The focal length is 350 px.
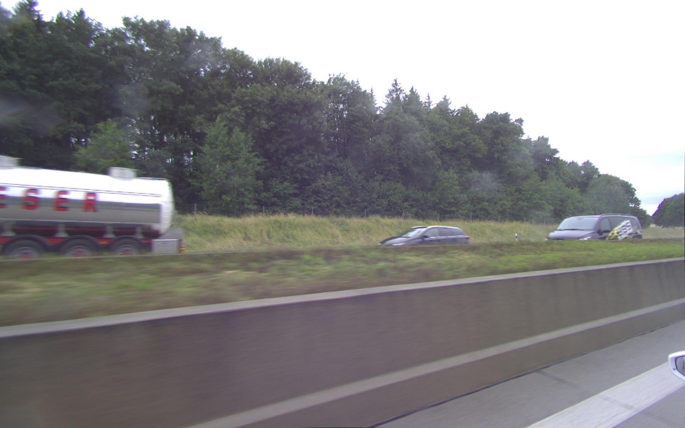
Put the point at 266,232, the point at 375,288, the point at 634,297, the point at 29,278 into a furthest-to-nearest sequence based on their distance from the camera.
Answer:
1. the point at 266,232
2. the point at 634,297
3. the point at 29,278
4. the point at 375,288

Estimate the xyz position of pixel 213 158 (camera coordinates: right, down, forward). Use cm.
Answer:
(-1358, -580, 3631)

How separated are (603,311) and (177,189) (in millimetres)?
13086

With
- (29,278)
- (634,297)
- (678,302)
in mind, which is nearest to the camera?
(29,278)

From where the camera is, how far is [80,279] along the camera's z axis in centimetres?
326

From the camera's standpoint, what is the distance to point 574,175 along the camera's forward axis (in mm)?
77372

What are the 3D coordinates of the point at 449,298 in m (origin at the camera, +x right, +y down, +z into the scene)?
(0.95, 0.72, 3.18)

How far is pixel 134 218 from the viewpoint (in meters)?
12.5

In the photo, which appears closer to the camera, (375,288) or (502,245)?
(375,288)

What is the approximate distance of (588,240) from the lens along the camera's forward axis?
899 cm

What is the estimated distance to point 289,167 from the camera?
142ft

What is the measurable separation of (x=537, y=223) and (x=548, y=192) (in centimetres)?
1938

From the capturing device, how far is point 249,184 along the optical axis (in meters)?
37.5

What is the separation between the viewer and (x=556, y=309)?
3948 mm

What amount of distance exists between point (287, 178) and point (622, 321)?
4010cm

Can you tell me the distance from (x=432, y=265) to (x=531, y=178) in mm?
64151

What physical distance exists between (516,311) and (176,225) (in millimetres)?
12462

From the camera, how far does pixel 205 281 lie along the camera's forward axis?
327 centimetres

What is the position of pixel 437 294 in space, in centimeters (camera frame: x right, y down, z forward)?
(82, 67, 314)

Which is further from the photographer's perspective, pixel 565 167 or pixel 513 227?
pixel 565 167

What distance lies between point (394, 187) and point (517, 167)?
2662 cm

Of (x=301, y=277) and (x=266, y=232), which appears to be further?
(x=266, y=232)

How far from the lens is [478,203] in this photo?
53.8 meters
